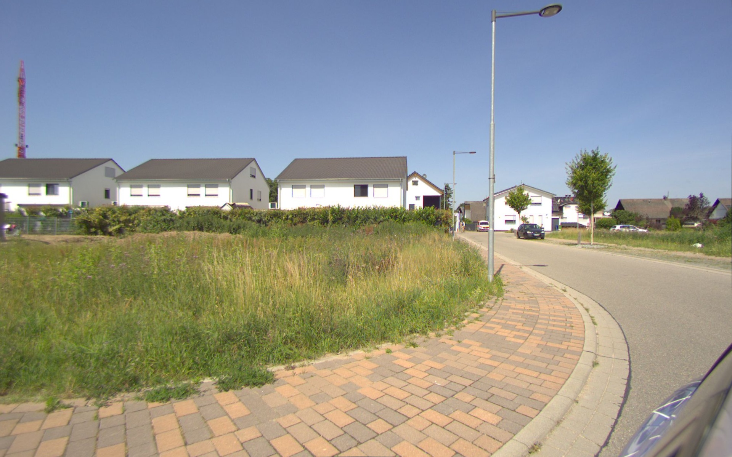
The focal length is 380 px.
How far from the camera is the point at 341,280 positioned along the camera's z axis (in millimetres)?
8182

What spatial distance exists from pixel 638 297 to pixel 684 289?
163 centimetres

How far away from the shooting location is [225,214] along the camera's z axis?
29.9 m

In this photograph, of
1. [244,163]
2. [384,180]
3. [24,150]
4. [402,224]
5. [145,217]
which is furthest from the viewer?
[24,150]

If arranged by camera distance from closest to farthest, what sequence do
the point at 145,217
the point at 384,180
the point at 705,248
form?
the point at 705,248, the point at 145,217, the point at 384,180

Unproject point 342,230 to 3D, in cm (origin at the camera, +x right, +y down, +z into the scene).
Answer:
(-127, 38, 2537)

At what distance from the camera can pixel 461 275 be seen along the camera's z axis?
8033mm

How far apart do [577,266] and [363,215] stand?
17299 millimetres

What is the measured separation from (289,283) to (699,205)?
103 metres

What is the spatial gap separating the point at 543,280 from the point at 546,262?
4791 mm

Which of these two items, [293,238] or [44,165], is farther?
[44,165]

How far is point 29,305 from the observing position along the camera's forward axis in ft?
16.3

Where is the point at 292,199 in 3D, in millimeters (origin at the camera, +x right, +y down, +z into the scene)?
(-7614, -2601, 42020)

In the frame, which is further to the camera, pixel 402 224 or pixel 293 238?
pixel 402 224

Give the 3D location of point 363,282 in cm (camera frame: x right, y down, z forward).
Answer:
(4, 118, 791)

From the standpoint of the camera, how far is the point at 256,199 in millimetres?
50952

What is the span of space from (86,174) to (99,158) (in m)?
4.62

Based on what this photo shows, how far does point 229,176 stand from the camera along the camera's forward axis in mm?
42958

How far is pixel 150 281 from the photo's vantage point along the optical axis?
242 inches

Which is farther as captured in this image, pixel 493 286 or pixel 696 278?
pixel 696 278

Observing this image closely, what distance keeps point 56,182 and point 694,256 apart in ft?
189

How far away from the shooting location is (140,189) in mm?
44061

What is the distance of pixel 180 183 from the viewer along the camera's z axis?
43.5m
